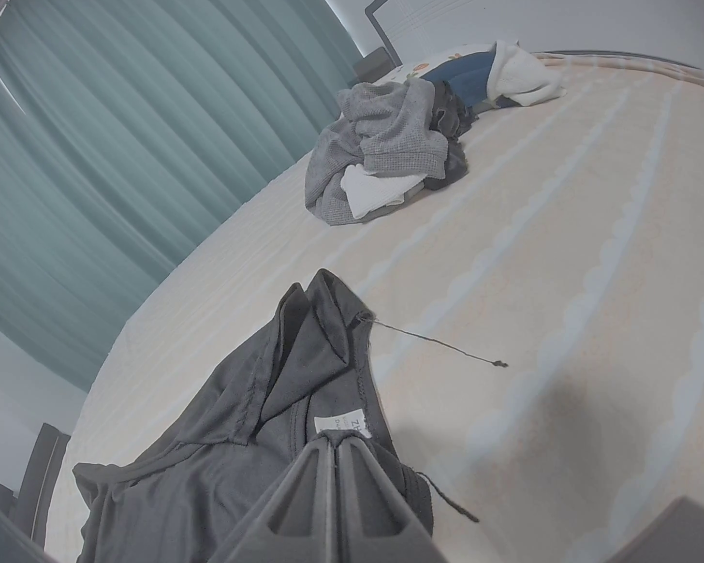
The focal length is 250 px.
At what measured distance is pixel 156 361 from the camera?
1.258 feet

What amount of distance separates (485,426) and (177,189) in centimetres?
160.1

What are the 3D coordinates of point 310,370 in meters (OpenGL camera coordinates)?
(-0.028, -0.062, -0.165)

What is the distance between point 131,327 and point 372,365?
1.201 meters

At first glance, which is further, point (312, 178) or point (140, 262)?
point (140, 262)

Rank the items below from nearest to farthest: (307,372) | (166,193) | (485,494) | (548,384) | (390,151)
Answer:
(485,494) < (548,384) < (307,372) < (390,151) < (166,193)

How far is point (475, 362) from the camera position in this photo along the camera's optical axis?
0.131m

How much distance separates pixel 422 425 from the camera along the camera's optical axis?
0.119m

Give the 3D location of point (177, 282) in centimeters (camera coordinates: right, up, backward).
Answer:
(-63.1, 1.0, -78.1)

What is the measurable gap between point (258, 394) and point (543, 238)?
9.34 inches

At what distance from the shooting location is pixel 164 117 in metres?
0.981

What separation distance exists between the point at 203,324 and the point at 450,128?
46.4 cm

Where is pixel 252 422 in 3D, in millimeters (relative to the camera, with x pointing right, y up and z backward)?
(-70, -100, -153)

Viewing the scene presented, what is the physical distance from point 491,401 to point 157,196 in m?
1.640

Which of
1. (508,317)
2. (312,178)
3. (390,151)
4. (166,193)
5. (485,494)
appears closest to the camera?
(485,494)

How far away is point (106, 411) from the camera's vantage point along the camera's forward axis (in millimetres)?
388

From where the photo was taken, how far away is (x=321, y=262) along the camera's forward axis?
0.292 m

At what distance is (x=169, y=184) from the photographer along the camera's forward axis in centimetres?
114.2

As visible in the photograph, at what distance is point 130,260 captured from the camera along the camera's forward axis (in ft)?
3.948

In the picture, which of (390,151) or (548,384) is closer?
(548,384)

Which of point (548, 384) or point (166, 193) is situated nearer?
point (548, 384)

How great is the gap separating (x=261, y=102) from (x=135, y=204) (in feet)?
2.982

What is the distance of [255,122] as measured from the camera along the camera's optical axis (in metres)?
1.189
